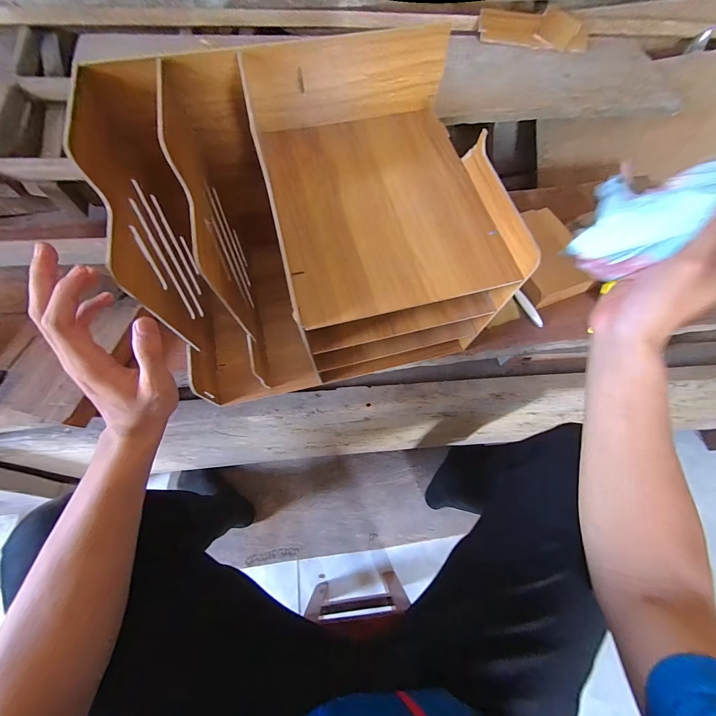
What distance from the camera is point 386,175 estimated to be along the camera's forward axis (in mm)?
358

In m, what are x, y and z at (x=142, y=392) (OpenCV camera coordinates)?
(-0.185, 0.030, 0.260)

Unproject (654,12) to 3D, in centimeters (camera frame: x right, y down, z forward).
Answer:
(63.1, -73.6, 64.2)

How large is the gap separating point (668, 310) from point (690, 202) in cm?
8.9

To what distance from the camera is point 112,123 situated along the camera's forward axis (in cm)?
31.2

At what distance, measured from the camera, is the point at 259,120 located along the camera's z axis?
14.27 inches

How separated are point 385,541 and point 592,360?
672mm

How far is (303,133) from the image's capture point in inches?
14.94

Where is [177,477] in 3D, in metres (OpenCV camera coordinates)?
(-0.495, 0.328, 0.829)

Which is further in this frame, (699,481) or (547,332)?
(699,481)

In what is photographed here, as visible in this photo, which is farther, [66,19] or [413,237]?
[66,19]

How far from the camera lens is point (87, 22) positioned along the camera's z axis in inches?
21.18

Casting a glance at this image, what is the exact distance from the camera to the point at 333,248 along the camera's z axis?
1.052 ft

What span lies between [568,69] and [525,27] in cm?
12.5

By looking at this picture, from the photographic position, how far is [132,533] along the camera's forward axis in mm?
292

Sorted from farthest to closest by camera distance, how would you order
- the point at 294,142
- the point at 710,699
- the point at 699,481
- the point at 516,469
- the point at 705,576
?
the point at 699,481
the point at 516,469
the point at 294,142
the point at 705,576
the point at 710,699

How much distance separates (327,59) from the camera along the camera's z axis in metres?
0.33

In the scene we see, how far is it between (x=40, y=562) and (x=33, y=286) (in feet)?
0.74

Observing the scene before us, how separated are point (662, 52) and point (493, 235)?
0.82 meters

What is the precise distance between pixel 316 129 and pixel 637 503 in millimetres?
542

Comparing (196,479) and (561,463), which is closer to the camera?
(561,463)

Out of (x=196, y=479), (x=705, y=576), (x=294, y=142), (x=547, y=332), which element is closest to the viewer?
(x=705, y=576)

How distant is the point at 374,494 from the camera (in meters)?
0.81
